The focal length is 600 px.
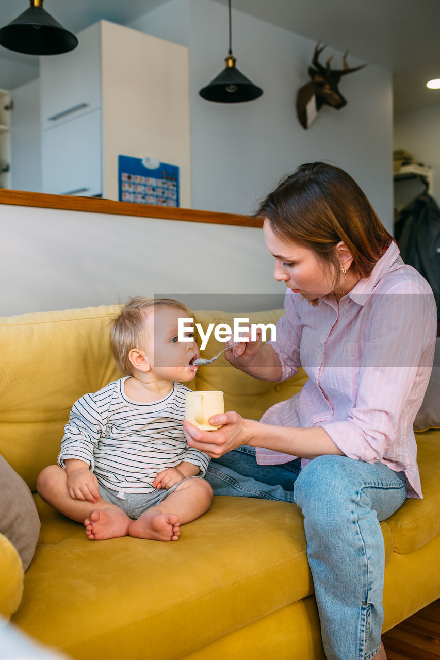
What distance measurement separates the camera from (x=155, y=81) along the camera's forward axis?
3680 millimetres

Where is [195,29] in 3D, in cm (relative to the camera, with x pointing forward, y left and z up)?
(380, 15, 190)

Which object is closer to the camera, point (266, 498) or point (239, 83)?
point (266, 498)

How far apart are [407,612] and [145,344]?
2.94ft

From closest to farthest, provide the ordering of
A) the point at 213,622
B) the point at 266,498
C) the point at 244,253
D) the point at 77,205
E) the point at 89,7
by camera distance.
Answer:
the point at 213,622 < the point at 266,498 < the point at 77,205 < the point at 244,253 < the point at 89,7

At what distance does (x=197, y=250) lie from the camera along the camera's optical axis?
2.45 meters

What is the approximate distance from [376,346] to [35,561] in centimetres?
78

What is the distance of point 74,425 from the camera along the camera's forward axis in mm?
1419

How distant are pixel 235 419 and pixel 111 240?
1219mm

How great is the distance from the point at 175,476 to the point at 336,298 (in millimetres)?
559

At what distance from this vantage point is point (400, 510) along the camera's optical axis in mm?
1369

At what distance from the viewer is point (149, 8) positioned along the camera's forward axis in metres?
4.03

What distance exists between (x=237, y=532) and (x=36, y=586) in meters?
0.41

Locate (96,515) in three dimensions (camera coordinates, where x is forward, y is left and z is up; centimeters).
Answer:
(119, 25, -37)

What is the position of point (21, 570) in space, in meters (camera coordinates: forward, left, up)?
(0.84, 0.28, -0.33)

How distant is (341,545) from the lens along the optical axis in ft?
3.64

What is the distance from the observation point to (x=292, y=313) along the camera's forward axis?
1619mm

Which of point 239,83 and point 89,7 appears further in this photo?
point 89,7

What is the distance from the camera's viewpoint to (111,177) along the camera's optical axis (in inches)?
139

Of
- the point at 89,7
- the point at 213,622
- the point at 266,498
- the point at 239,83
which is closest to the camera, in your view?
the point at 213,622

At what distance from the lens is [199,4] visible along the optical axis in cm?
381

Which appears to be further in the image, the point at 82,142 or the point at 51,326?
the point at 82,142

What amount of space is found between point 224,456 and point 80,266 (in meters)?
0.86
